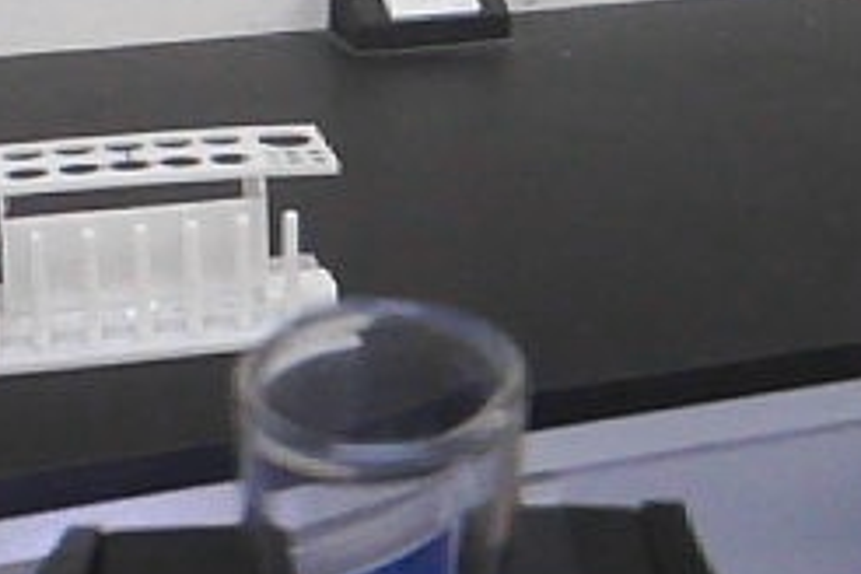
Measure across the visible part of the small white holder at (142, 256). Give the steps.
True size ≈ 12.8 cm
Edges: (130, 134), (153, 357)
Size in the image = √((153 − 130)² + (357 − 134)²) = 224 px
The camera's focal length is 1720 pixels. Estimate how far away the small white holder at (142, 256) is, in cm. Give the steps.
Depth = focal length × true size / size in the image = 1720 × 12.8 / 224 = 98.3 cm
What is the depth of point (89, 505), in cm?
82.3
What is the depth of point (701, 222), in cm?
111.6
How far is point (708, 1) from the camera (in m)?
1.649
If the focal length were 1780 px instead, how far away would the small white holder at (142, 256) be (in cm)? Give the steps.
Depth = focal length × true size / size in the image = 1780 × 12.8 / 224 = 101.7 cm
